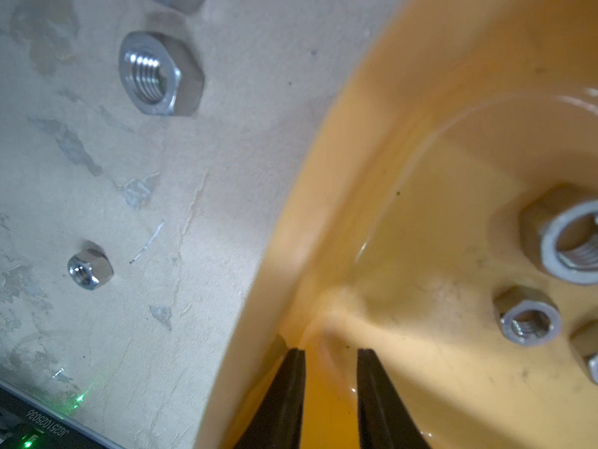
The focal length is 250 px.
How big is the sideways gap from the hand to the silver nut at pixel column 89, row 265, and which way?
13.5 cm left, approximately.
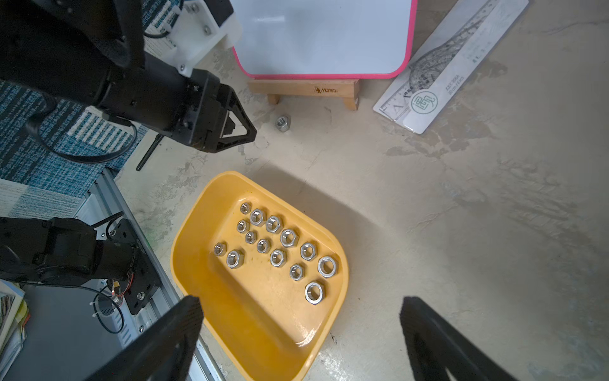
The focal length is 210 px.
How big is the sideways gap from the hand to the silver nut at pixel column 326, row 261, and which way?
3.3 cm right, approximately.
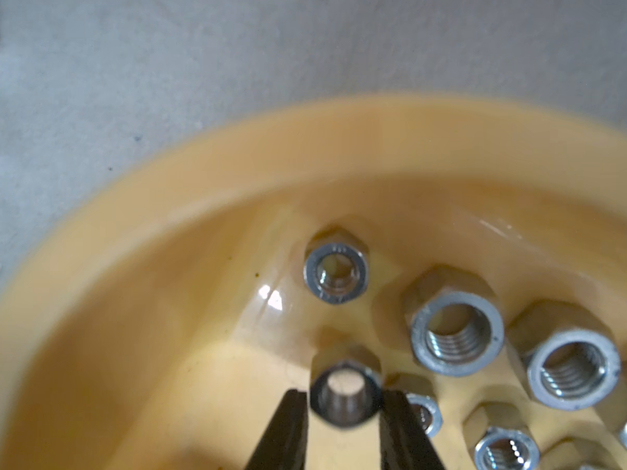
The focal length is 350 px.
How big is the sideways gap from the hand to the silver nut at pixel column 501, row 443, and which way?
4.9 cm right, approximately.
